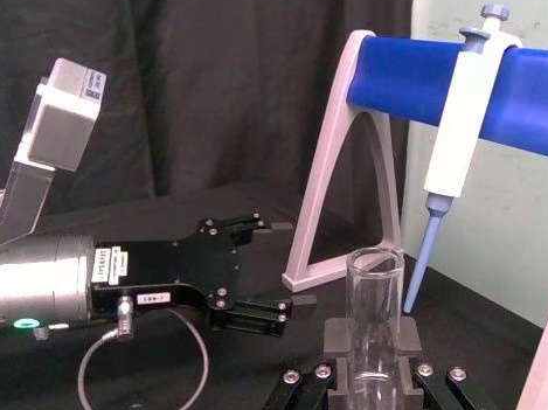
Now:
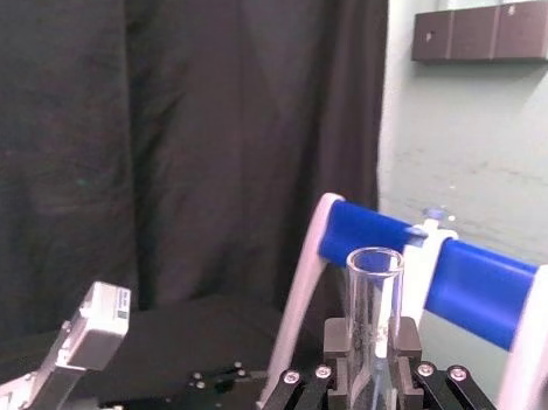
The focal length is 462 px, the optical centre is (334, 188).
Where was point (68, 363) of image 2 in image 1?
[29, 158]
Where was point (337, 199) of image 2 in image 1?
[367, 34]
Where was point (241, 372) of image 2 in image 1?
[260, 222]
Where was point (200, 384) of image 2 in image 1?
[212, 231]
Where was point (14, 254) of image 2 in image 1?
[13, 126]
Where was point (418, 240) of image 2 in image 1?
[477, 42]
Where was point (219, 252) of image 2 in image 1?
[237, 135]
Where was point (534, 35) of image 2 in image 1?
out of view
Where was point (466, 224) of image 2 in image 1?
hidden
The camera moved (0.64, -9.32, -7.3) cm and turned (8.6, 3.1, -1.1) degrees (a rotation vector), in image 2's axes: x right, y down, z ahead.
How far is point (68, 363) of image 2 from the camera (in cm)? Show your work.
Same point in image 1: (29, 158)
Lens distortion: small
Corrected for the turn = (29, 158) rotated by (-8.6, -3.1, 1.1) degrees = (-8, 221)
Parallax in y = 221 - 363 = -142 px
Pixels from centre = 221 - 188 = 33 px
Depth = (focal length * move down - pixels from centre * move ahead) / parallax = (462 * (-9.32) - 33 * (-7.3)) / (-142) = (-4305.84 - (-240.9)) / (-142) = -4064.94 / (-142) = 28.6 cm
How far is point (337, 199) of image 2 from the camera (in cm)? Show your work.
Same point in image 1: (367, 34)
Lens distortion: small
Corrected for the turn = (367, 34) rotated by (-8.6, -3.1, 1.1) degrees = (343, 109)
Parallax in y = 109 - 199 = -90 px
Pixels from centre = 109 - 188 = -79 px
Depth = (focal length * move down - pixels from centre * move ahead) / parallax = (462 * (-9.32) - (-79) * (-7.3)) / (-90) = (-4305.84 - 576.7) / (-90) = -4882.54 / (-90) = 54.3 cm
